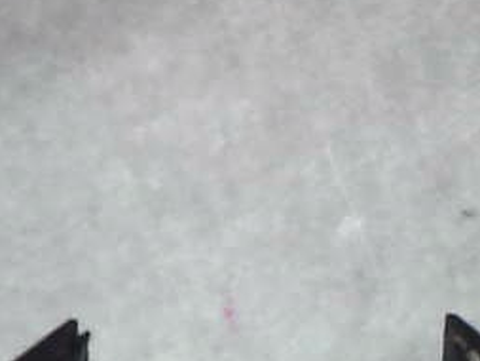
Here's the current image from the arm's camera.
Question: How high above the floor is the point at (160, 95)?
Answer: It's 0.0 cm up.

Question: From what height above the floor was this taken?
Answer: It's 19.4 cm up.

